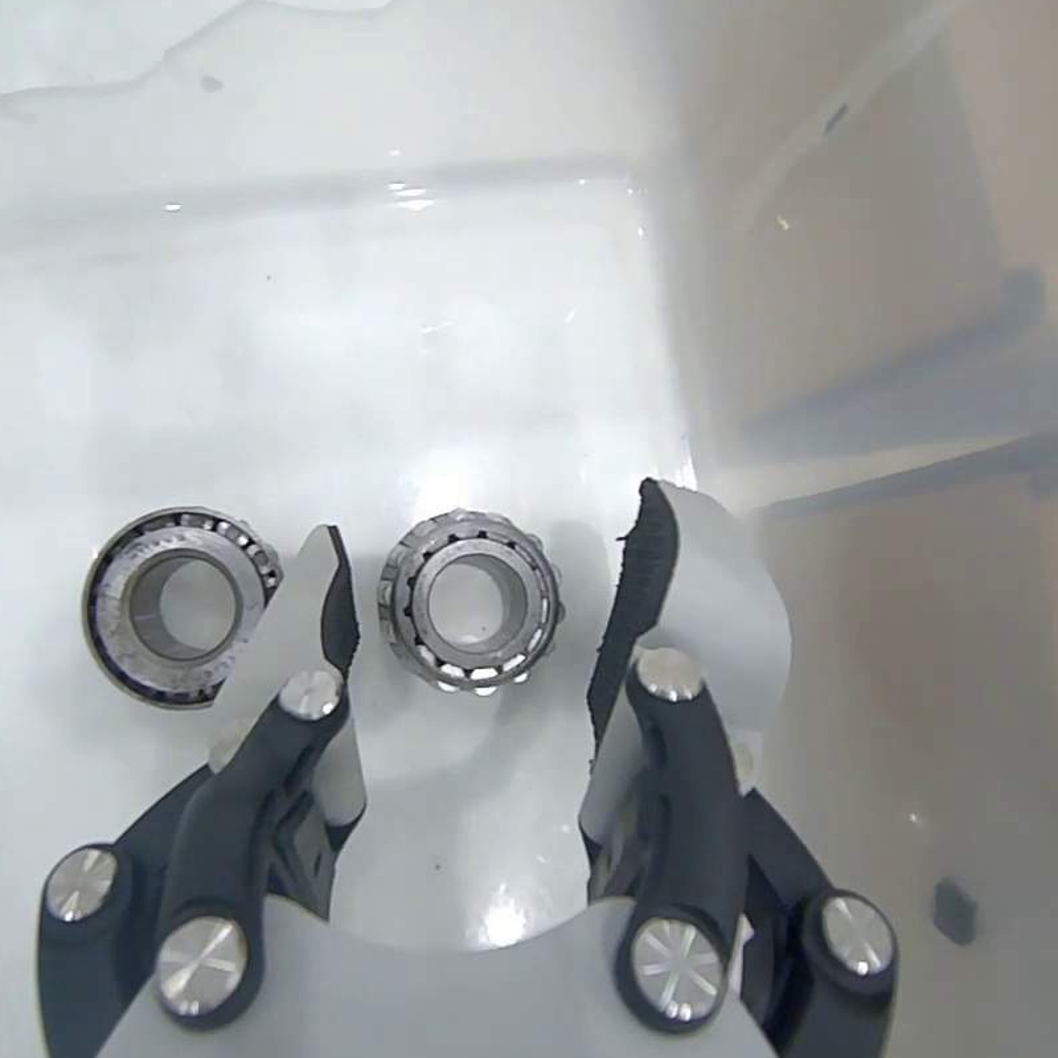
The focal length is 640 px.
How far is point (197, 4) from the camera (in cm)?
14.2
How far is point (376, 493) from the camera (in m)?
0.14
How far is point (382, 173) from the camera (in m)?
0.14
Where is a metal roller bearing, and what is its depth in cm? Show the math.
Position in the image: (146, 657)
Edge pixels: (121, 687), (219, 515)
Apparent size = √((219 - 121)² + (687 - 515)²) = 198 px
Physical size ≈ 3.7 cm
Distance from the camera = focal length · physical size / apparent size = 640 · 3.7 / 198 = 12.0 cm
